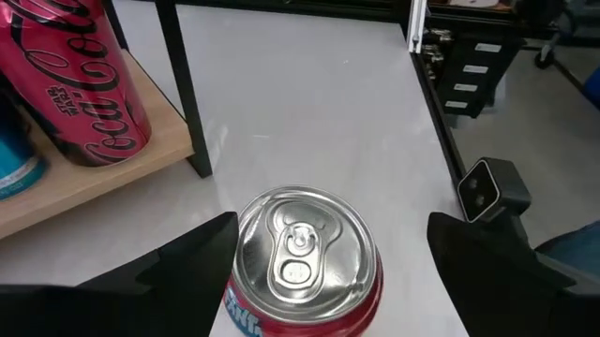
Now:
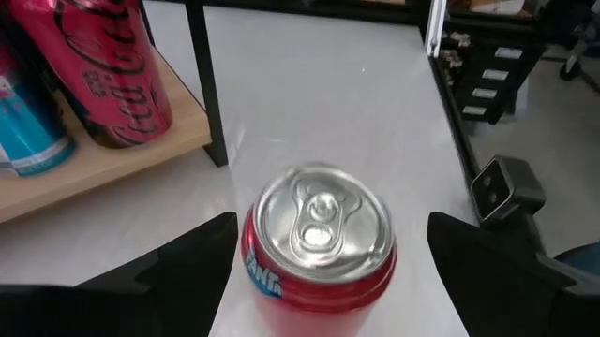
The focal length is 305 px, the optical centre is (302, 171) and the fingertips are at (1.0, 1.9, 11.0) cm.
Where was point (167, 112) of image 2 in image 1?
[144, 125]
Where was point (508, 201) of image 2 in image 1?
[496, 204]
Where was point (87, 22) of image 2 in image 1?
[50, 37]
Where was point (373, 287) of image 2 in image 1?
[361, 318]
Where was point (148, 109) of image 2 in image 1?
[124, 124]
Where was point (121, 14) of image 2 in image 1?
[88, 27]
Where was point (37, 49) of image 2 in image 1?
out of view
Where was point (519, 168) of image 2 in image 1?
[505, 170]
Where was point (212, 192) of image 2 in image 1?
[197, 203]
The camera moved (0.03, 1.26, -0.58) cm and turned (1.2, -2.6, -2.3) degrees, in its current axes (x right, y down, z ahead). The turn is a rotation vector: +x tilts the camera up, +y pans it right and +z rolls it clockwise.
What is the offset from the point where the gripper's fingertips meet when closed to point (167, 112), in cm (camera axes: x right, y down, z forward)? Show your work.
Same point in image 1: (144, 125)
Lens distortion: small
With the camera's turn undone = (144, 125) rotated by (-1.2, 2.6, 2.3) degrees = (163, 127)
Shift in y = 127 - 112 = 15 px
Pixels from centre = 127 - 171 = -44 px
Depth = (focal length * move down - pixels from centre * move ahead) / shift = (305 * 1.26 - (-44) * (-0.58)) / 15 = (384.3 - 25.52) / 15 = 358.78 / 15 = 23.9 cm
Right of the camera = (x - centre x) * depth / focal length = (167 - 302) * 23.9 / 305 = -10.6 cm
Down from the camera = (y - centre y) * depth / focal length = (112 - 171) * 23.9 / 305 = -4.6 cm
From the fingertips = (right, down, depth) - fingertips = (-10.6, -4.6, 23.9) - (1.0, 1.9, 11.0) = (-11.6, -6.5, 12.9) cm
Between the fingers? no
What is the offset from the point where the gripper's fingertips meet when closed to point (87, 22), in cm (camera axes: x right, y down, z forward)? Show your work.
Same point in image 1: (50, 37)
Lens distortion: small
With the camera's turn undone = (50, 37) rotated by (-1.2, 2.6, 2.3) degrees = (80, 40)
Shift in y = 40 - 22 = 18 px
Pixels from centre = 40 - 171 = -131 px
Depth = (focal length * move down - pixels from centre * move ahead) / shift = (305 * 1.26 - (-131) * (-0.58)) / 18 = (384.3 - 75.98) / 18 = 308.32 / 18 = 17.1 cm
Right of the camera ≈ -12.2 cm
Down from the camera ≈ -8.5 cm
From the fingertips = (right, down, depth) - fingertips = (-12.2, -8.5, 17.1) - (1.0, 1.9, 11.0) = (-13.2, -10.4, 6.1) cm
Between the fingers? no
